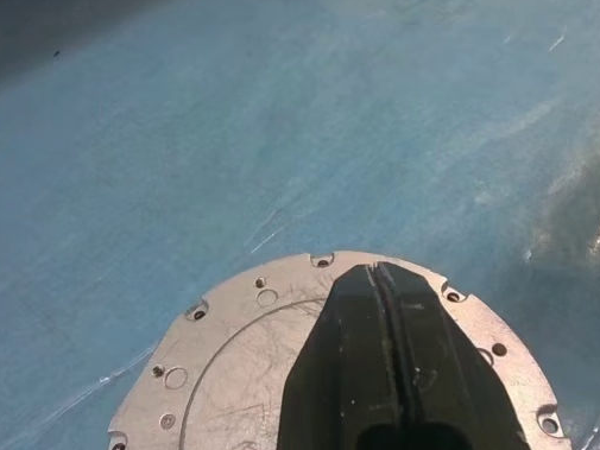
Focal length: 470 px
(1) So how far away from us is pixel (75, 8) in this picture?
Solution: 16.4 inches
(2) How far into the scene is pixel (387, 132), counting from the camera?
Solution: 8.9 inches
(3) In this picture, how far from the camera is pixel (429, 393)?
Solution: 2.3 inches
